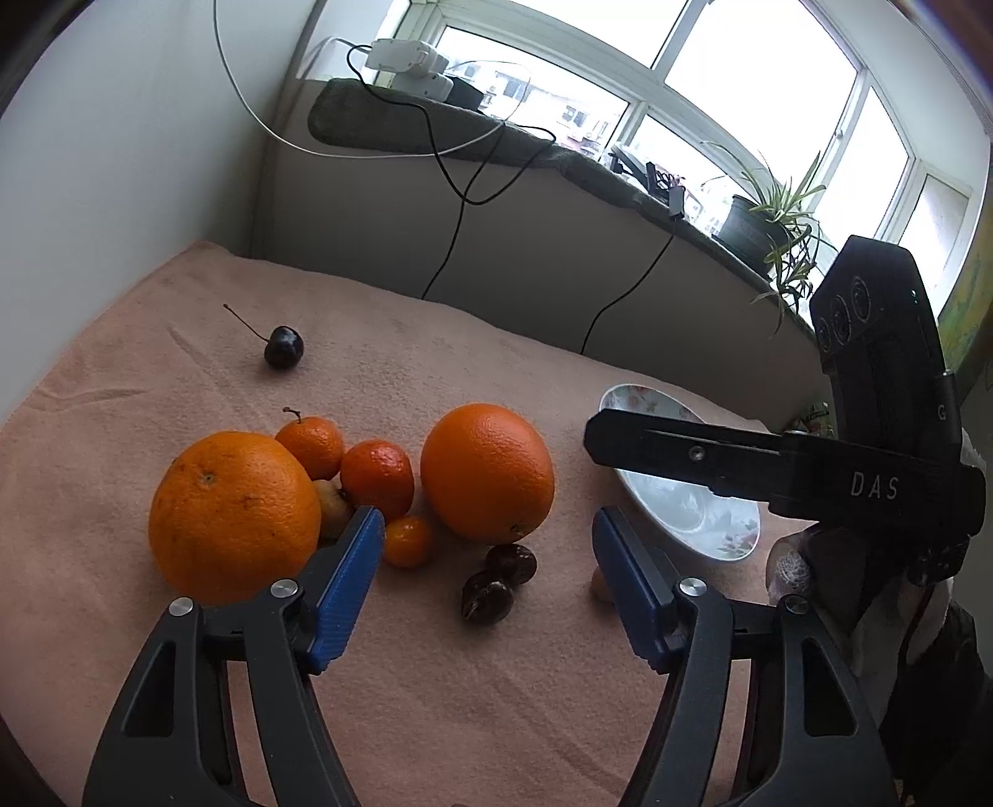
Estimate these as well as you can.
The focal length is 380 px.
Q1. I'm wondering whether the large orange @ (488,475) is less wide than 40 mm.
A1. no

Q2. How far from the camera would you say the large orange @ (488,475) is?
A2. 16.1 cm

